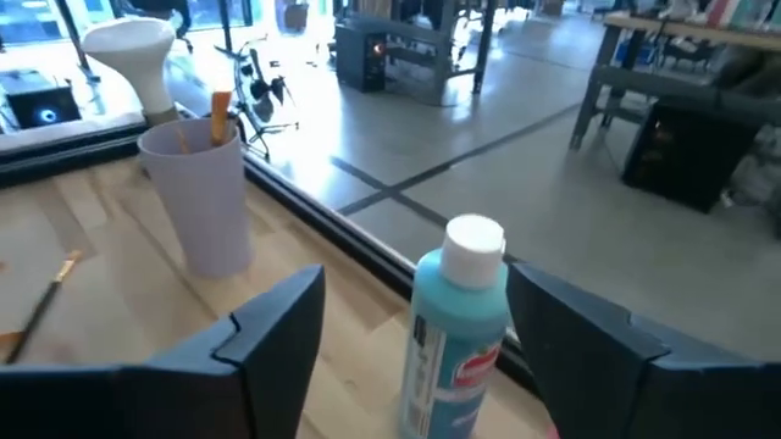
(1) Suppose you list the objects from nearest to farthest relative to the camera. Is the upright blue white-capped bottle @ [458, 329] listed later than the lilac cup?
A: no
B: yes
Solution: A
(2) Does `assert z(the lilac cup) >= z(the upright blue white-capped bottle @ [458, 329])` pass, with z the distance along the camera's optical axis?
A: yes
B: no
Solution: A
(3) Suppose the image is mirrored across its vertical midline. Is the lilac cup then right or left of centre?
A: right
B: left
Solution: A
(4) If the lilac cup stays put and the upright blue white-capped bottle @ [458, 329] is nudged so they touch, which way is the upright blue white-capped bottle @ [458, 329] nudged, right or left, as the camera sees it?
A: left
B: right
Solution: A
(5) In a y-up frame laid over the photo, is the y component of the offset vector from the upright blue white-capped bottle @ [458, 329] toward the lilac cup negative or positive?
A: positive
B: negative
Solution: A
